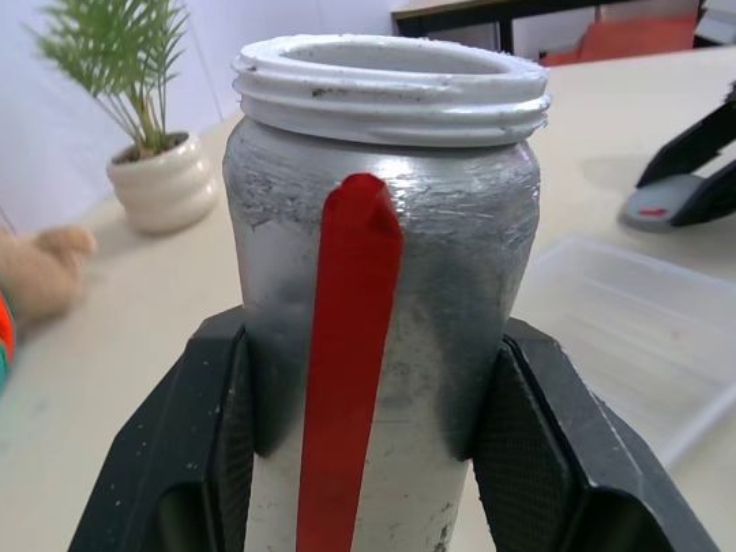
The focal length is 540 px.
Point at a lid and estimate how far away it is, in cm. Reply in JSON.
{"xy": [359, 89], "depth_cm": 5.9}
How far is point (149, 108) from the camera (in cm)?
52.2
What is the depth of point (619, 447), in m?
0.06
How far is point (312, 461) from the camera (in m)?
0.08
